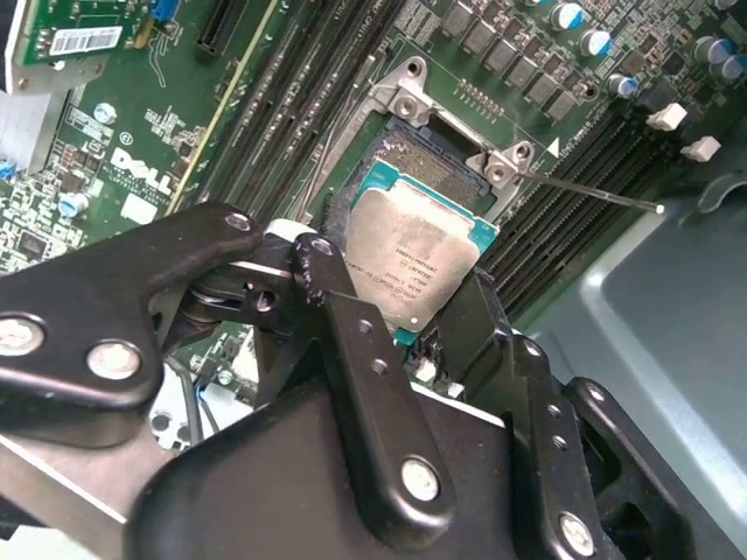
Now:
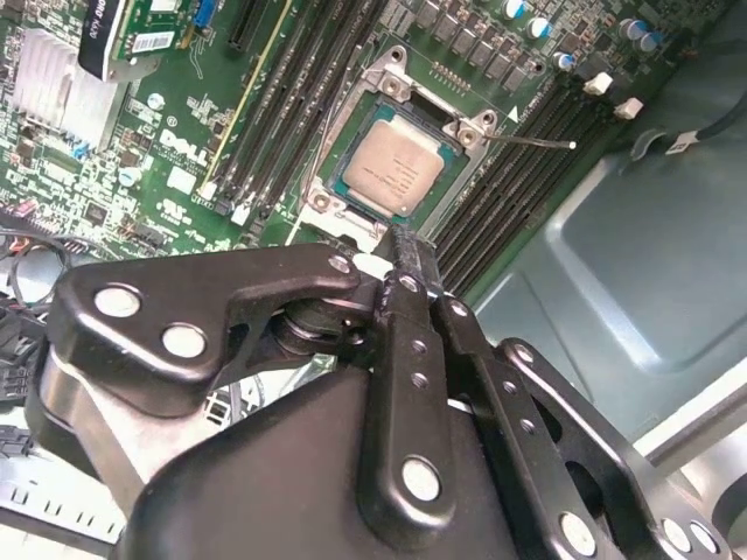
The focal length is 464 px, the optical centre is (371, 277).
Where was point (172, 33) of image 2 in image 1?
[118, 28]
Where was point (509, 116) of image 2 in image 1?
[549, 149]
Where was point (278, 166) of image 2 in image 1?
[260, 197]
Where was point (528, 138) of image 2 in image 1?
[570, 179]
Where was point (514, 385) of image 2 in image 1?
on the gripper
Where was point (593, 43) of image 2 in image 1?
[661, 65]
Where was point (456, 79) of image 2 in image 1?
[487, 102]
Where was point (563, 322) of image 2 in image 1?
hidden
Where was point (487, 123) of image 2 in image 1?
[520, 156]
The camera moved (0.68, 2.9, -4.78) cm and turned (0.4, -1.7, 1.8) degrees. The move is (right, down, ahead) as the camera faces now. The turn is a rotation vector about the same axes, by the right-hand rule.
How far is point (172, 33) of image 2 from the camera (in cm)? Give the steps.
Same point in image 1: (118, 28)
Lens distortion: small
Without the rotation = (118, 28) rotated by (-0.4, 1.7, -1.8) degrees = (129, 44)
Shift in x = 129 - 172 = -43 px
Pixels from centre = 129 - 371 = -242 px
Depth = (focal length * move right - pixels from centre * move ahead) / shift = (464 * 0.68 - (-242) * (-4.78)) / (-43) = (315.52 - 1156.76) / (-43) = -841.24 / (-43) = 19.6 cm
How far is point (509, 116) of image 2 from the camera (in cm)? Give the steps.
Same point in image 1: (549, 149)
Lens distortion: small
Without the rotation = (549, 149) rotated by (-0.4, 1.7, -1.8) degrees = (560, 145)
Shift in x = 560 - 509 = 51 px
Pixels from centre = 560 - 371 = 189 px
Depth = (focal length * move right - pixels from centre * move ahead) / shift = (464 * 0.68 - 189 * (-4.78)) / 51 = (315.52 - (-903.42)) / 51 = 1218.94 / 51 = 23.9 cm
